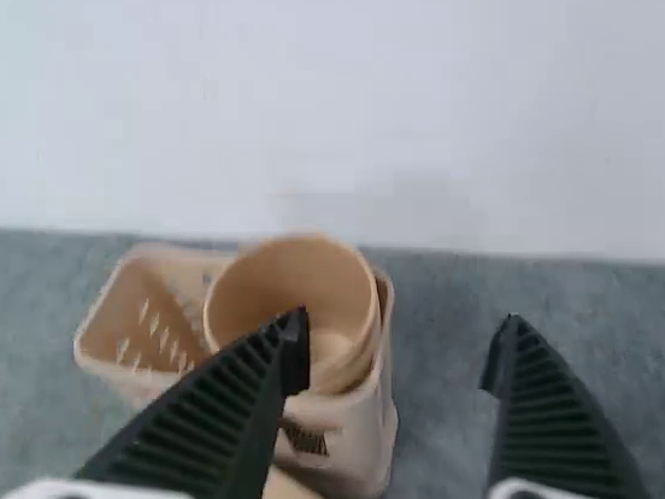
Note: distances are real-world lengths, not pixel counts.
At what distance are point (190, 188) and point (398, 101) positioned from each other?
213 millimetres

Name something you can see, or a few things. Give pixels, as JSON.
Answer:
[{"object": "basket", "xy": [131, 332]}]

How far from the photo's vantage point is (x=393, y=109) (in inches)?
15.05

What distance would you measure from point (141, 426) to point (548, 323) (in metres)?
0.376

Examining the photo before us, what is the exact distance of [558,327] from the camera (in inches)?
16.10

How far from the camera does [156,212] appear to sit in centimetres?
52.6

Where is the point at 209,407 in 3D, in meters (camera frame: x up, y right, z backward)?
(-0.028, -0.022, -0.097)

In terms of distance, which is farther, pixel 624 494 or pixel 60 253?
pixel 60 253

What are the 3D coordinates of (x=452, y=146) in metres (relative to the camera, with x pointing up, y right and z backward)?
(0.075, 0.087, -0.397)

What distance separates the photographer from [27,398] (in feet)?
1.474

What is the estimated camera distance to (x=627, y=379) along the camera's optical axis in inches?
14.86

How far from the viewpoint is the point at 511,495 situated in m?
0.074

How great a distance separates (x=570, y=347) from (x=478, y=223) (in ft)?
0.379

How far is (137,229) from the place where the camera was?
0.550 metres

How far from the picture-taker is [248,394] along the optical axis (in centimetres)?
10.1

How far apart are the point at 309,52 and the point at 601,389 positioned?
0.988 feet

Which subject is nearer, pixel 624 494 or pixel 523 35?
pixel 624 494

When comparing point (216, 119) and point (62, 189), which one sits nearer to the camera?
point (216, 119)
